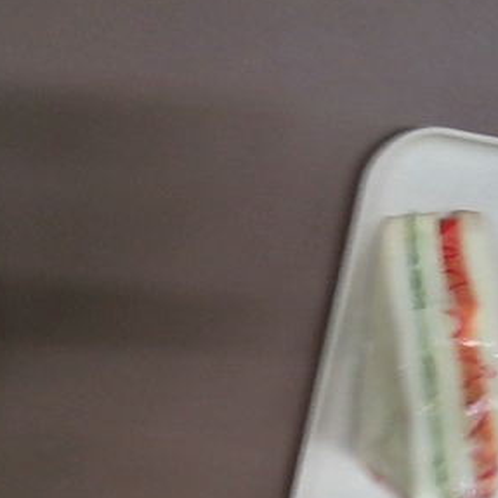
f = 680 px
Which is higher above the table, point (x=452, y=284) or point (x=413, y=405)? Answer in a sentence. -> Of point (x=452, y=284) and point (x=413, y=405), point (x=413, y=405) is higher.
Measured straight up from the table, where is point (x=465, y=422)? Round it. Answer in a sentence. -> Relative to the table, the height of point (x=465, y=422) is 0.05 m.
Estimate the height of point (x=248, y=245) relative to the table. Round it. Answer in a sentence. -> Relative to the table, the height of point (x=248, y=245) is 0.00 m.
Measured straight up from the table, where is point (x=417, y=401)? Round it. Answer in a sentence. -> Relative to the table, the height of point (x=417, y=401) is 0.04 m.
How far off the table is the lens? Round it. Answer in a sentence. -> The camera is 0.35 m above the table.
